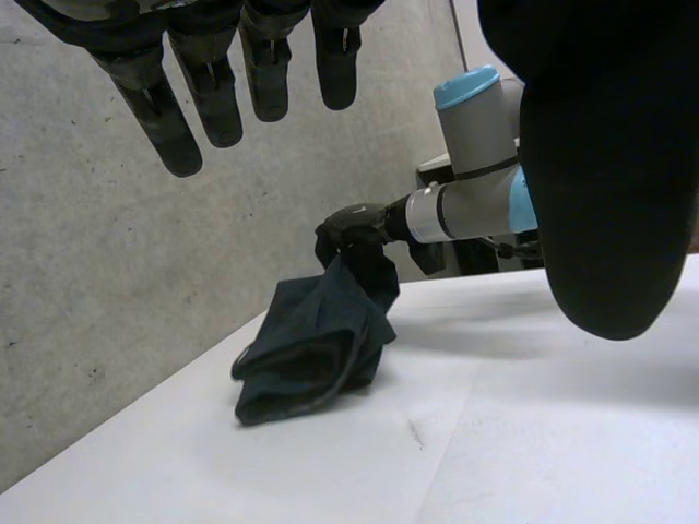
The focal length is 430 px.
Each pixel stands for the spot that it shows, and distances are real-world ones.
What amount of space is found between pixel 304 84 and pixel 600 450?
44.60 inches

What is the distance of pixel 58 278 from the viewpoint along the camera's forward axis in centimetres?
62.7

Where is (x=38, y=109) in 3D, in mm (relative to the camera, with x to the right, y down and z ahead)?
(-462, -232, 630)

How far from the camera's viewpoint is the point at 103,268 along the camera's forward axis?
0.682 m

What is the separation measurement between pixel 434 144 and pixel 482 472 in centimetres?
184.2

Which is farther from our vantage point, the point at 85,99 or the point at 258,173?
the point at 258,173

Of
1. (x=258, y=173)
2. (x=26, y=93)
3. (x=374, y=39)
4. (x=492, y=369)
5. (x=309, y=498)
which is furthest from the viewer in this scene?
(x=374, y=39)

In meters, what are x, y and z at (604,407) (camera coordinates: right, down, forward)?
(0.221, 0.124, 0.370)

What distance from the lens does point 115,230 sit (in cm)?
70.6

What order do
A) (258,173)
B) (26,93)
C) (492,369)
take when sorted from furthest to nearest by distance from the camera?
(258,173), (26,93), (492,369)

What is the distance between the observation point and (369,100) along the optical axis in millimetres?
1515

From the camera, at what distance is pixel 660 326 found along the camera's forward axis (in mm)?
456

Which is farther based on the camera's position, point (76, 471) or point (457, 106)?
point (76, 471)

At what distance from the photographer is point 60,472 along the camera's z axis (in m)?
0.546

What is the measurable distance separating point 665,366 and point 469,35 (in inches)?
95.78

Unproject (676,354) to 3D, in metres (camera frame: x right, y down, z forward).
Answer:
(0.313, 0.085, 0.408)

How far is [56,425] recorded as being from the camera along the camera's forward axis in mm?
604

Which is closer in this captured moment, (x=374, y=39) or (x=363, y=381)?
(x=363, y=381)

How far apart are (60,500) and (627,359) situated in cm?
62.9

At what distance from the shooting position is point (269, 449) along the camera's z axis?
0.454 m

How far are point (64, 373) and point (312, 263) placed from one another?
0.630 metres

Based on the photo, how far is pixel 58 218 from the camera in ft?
2.086

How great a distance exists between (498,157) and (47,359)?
652 millimetres
